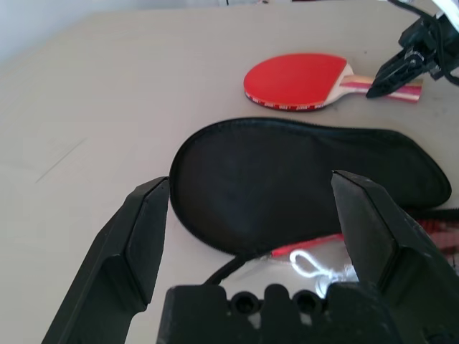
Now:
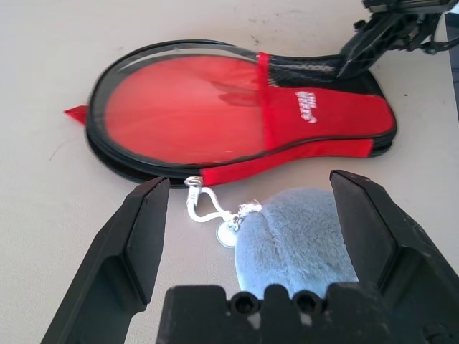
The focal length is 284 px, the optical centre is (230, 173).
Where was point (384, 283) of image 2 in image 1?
on the gripper
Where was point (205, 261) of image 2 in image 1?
hidden
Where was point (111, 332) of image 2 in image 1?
on the gripper
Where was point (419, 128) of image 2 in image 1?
out of view
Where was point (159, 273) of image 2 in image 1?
hidden
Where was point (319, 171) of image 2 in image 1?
hidden
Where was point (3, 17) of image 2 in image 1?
[130, 119]
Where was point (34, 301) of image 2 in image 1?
out of view
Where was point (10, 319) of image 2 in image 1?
out of view
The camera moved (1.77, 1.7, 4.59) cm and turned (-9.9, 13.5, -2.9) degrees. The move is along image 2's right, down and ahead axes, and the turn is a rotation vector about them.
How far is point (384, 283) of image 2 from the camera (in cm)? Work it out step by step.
In image 1: it moves with the camera, so can't triangulate
Depth: about 7.9 cm
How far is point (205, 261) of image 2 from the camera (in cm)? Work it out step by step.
In image 1: hidden, so can't triangulate
Depth: about 20.0 cm
